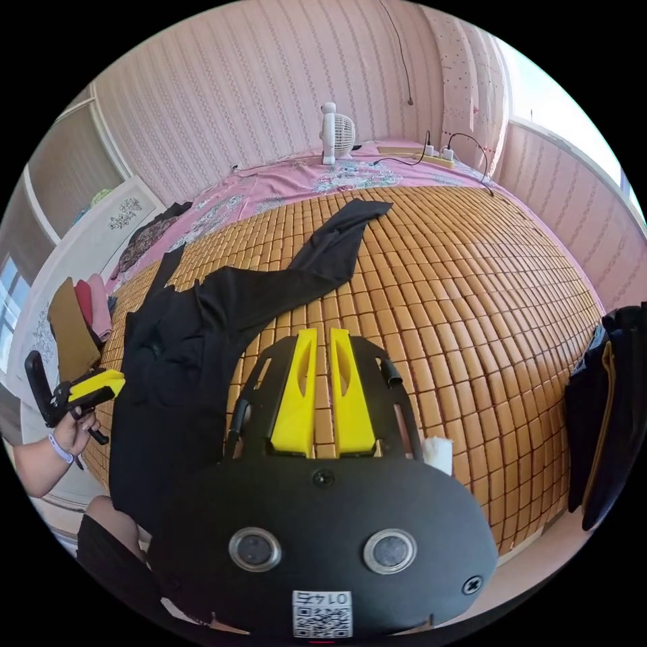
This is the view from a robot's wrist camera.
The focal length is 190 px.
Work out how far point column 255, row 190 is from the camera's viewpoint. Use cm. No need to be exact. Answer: About 60 cm.
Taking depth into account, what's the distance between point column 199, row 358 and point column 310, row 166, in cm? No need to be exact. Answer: About 85 cm.
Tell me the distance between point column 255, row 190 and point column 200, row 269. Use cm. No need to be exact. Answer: About 47 cm.
